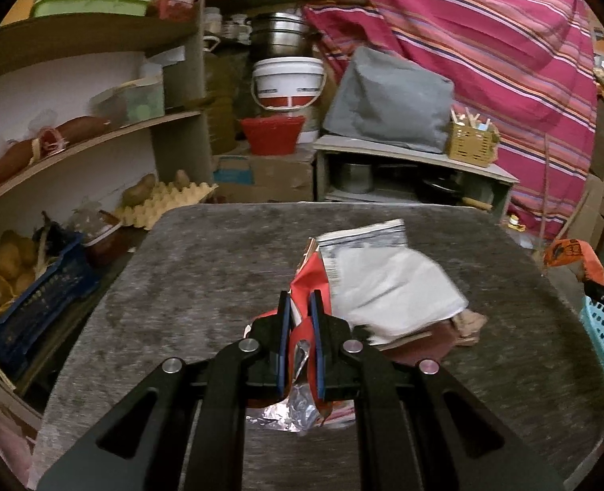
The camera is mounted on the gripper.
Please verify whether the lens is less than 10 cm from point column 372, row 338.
no
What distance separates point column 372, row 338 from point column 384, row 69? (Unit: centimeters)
approx. 89 cm
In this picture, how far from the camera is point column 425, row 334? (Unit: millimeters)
approx. 163 mm
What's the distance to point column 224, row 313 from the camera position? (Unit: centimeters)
approx. 26 cm
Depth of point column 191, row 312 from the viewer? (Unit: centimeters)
approx. 26 cm
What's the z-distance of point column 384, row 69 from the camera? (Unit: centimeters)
approx. 68 cm
